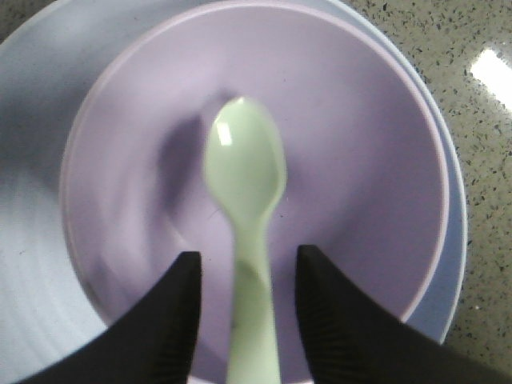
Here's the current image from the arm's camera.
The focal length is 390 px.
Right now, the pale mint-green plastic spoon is 64 mm from the gripper tips.
